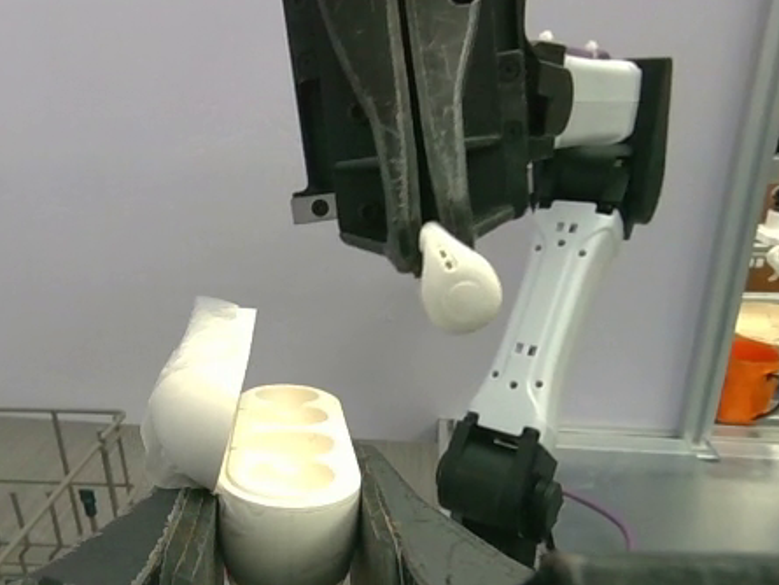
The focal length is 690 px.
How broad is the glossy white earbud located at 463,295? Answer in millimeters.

15 mm

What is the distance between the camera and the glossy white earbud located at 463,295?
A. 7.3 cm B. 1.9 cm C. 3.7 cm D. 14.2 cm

D

